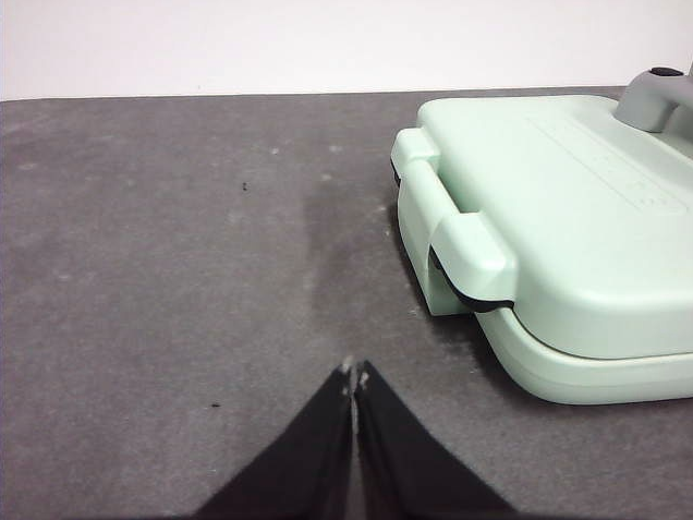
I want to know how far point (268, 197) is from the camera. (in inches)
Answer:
17.1 in
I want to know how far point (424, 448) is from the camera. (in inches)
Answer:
3.2 in
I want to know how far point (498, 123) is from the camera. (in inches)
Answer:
13.3 in
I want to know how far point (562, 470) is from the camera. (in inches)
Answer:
8.9 in
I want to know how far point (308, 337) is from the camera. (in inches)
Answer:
11.5 in
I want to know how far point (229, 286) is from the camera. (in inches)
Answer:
13.1 in
